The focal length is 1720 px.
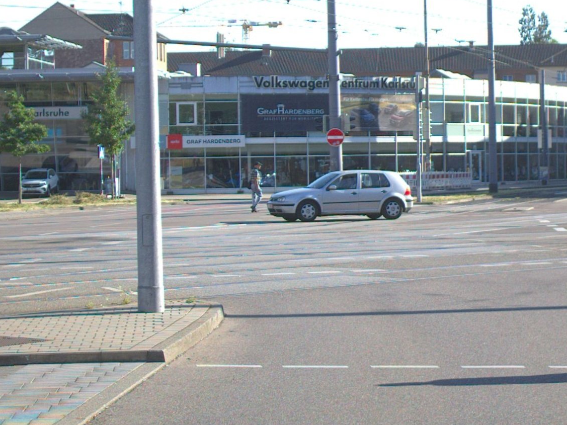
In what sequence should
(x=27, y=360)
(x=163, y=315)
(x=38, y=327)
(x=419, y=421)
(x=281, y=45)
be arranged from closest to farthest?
(x=419, y=421) < (x=27, y=360) < (x=38, y=327) < (x=163, y=315) < (x=281, y=45)

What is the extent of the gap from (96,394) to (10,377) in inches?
50.7

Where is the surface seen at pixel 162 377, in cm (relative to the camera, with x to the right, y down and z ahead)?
(-89, 120, 1262)

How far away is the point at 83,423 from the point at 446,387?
3124 millimetres

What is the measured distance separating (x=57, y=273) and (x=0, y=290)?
11.1 feet

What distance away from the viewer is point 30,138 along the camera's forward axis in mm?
74569

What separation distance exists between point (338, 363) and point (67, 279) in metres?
10.4

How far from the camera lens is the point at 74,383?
12181 millimetres

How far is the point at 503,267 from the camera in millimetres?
25007

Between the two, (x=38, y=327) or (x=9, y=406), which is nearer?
(x=9, y=406)

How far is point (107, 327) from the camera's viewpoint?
15.4 m

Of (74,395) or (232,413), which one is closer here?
(232,413)

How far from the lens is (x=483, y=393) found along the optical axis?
1198 cm

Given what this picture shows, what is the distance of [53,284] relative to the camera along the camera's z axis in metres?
22.8

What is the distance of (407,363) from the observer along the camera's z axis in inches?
542

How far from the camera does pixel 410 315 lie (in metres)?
18.1

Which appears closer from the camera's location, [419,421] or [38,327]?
[419,421]

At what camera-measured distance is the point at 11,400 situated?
11.4 metres

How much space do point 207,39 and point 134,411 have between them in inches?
1932

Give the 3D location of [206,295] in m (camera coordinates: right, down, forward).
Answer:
(-0.92, 0.99, 20.44)

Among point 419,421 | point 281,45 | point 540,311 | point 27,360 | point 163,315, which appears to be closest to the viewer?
point 419,421

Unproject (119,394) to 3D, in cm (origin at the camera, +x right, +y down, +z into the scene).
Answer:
(-110, 121, 1158)

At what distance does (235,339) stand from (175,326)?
21.9 inches
